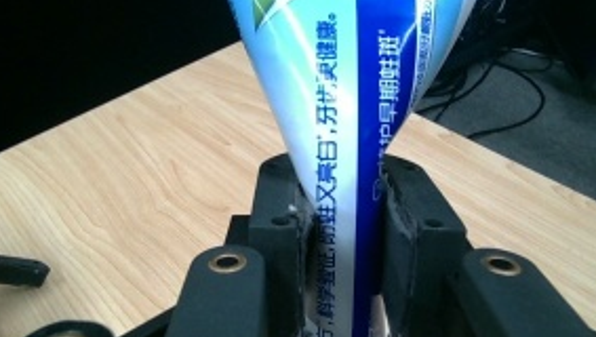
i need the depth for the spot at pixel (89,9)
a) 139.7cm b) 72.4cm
b) 72.4cm
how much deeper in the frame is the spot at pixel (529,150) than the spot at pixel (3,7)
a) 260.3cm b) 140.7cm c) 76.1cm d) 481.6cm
c) 76.1cm
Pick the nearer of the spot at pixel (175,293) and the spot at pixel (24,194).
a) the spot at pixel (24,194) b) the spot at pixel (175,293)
b) the spot at pixel (175,293)
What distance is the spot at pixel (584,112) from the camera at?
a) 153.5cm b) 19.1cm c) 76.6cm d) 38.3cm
a) 153.5cm
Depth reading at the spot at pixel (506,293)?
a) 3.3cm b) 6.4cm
b) 6.4cm
